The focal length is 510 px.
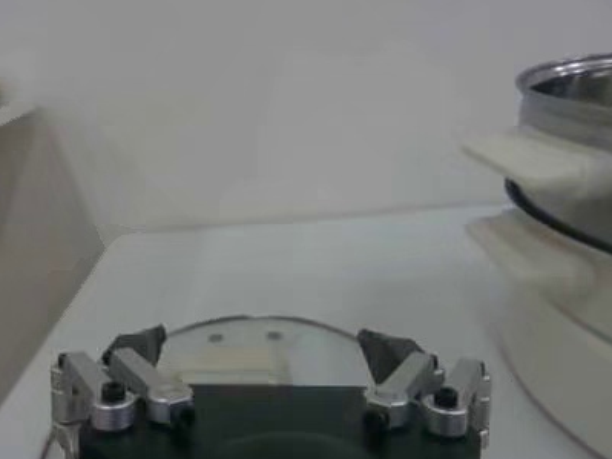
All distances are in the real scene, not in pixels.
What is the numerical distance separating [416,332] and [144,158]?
415mm

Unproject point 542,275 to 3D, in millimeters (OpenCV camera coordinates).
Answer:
(133, 26, 306)

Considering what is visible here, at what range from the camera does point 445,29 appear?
0.61 meters

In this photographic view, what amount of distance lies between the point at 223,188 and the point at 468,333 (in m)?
0.37

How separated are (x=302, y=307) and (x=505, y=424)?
0.676 feet

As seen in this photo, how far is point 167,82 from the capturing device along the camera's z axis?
24.52 inches

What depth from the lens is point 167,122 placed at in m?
0.64

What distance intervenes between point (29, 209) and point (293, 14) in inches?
17.83

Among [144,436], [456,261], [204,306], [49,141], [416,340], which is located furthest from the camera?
[49,141]

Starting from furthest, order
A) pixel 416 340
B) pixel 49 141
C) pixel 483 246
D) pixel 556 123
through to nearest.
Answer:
pixel 49 141
pixel 416 340
pixel 483 246
pixel 556 123

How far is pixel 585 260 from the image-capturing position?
0.30 m

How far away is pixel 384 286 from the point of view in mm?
538

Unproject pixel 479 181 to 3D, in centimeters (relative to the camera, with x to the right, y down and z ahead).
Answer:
(22.7, -6.4, 69.8)

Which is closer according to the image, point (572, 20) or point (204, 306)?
point (204, 306)

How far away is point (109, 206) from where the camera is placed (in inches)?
27.06

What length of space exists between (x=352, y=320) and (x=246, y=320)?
0.10m

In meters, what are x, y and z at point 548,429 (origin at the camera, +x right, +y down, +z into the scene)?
(0.162, 0.135, 0.365)

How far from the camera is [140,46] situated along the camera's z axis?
602 millimetres

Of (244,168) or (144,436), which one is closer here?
(144,436)

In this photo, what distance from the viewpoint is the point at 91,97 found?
0.62 m

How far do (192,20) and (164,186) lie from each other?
8.66 inches

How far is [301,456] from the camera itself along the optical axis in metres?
0.13

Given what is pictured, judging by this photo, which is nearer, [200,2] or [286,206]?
[200,2]
